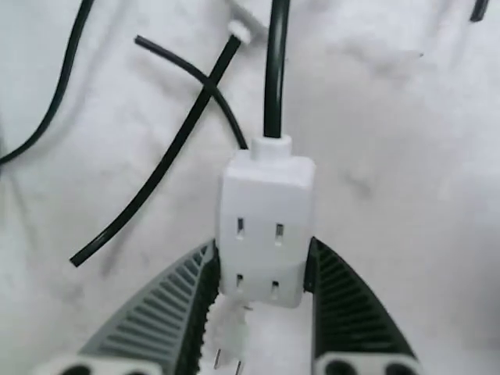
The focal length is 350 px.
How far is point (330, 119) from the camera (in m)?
0.144
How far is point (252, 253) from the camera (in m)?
0.113
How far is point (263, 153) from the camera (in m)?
0.107
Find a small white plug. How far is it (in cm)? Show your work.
Pixel: (264, 220)
Edges: (256, 300), (274, 138)
Size in pixels = sqrt((274 - 256)^2 + (300 - 138)^2) = 163 px
Actual size: about 5.5 cm
Depth = focal length * actual size / size in pixels = 350 * 5.5 / 163 = 11.8 cm
